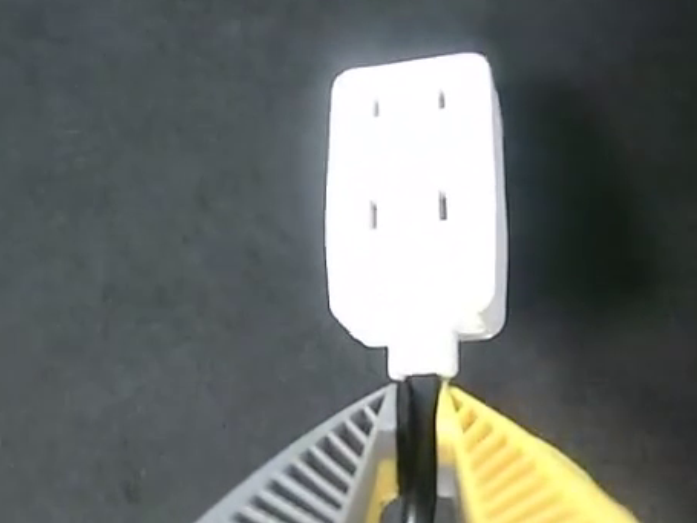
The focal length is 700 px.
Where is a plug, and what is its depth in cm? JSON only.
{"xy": [415, 186], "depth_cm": 11.9}
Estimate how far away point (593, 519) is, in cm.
8.9
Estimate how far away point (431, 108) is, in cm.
12.0
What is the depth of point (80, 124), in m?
0.17
